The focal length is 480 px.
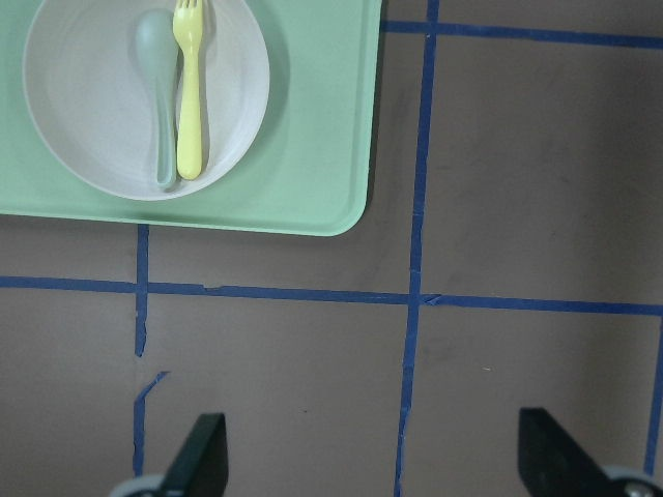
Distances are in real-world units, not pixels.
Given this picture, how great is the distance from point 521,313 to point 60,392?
0.43 metres

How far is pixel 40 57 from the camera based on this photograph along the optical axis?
0.41 meters

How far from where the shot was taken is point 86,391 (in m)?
0.44

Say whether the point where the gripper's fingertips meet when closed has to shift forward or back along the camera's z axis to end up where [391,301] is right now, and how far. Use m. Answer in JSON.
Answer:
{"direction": "forward", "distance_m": 0.278}

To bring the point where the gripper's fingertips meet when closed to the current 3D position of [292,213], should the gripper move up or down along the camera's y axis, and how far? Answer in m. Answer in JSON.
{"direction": "up", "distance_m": 0.090}

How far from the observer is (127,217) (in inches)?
16.56

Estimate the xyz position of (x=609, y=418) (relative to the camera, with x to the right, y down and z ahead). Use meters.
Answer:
(0.263, 0.161, 0.456)

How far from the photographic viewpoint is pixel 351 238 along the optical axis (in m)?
0.43

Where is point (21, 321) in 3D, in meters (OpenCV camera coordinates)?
(-0.278, 0.064, 0.428)

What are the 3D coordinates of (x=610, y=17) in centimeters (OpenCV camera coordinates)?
(24.3, -20.4, 41.8)

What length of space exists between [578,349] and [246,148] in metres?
0.35

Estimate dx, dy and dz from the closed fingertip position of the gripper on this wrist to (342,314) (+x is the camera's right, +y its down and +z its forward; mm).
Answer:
(-4, 1, 277)

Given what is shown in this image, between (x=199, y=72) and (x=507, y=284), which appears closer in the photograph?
(x=199, y=72)

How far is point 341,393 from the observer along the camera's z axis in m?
0.45

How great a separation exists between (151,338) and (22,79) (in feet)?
0.79

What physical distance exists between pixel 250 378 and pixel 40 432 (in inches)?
7.82

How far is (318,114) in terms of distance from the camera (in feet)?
1.37

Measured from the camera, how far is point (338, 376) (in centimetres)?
44.4

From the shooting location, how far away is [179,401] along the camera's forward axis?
441 millimetres

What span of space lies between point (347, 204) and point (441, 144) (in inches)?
3.88

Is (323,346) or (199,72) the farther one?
(323,346)

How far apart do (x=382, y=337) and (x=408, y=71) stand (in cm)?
23.7

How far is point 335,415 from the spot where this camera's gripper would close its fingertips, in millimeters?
303

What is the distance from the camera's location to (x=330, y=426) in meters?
0.45
